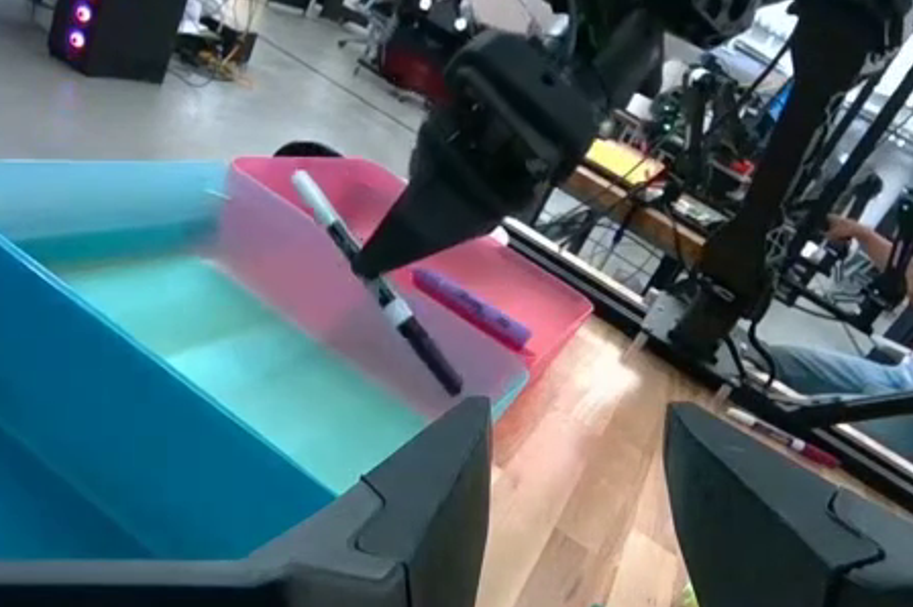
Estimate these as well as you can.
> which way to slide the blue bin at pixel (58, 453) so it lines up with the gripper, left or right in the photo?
right
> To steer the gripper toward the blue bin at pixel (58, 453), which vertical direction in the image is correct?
down
